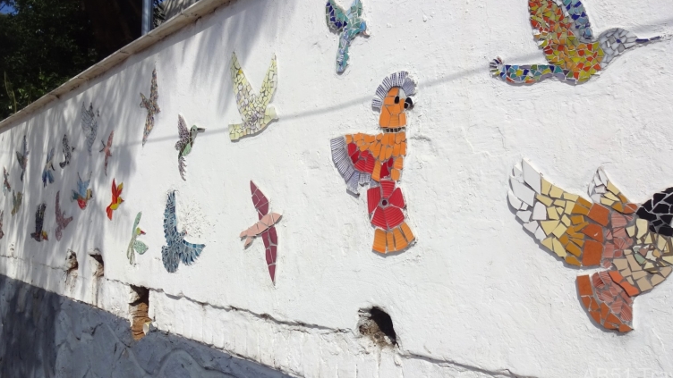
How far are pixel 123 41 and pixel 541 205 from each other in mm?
7366

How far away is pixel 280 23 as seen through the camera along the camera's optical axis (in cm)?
267

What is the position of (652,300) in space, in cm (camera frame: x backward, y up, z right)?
(-147, -28, 80)

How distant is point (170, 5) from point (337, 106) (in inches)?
374

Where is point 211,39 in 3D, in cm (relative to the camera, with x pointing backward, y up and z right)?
(-313, 80, -67)

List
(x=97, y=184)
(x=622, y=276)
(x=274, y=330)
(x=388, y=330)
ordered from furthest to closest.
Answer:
(x=97, y=184), (x=274, y=330), (x=388, y=330), (x=622, y=276)

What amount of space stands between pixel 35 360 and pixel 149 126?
118 inches

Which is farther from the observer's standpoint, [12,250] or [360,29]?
[12,250]

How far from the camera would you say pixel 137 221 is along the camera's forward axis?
379cm

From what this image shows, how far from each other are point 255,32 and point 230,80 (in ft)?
0.94

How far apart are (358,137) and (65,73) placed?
7.71 meters

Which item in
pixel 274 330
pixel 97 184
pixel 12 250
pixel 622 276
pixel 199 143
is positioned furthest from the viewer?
pixel 12 250

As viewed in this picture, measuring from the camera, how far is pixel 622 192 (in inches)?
60.1

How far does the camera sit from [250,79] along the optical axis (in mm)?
2819

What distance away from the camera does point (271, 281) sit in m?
2.63

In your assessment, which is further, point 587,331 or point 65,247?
point 65,247

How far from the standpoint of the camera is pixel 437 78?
1.97 meters

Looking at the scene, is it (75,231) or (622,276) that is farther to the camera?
(75,231)

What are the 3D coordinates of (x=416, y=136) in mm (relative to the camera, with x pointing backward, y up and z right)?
(-2035, 184, 279)

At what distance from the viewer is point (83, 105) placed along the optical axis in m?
4.79

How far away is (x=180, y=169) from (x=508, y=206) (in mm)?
2137

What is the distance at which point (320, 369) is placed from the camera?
2.35 metres

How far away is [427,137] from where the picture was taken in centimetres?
200
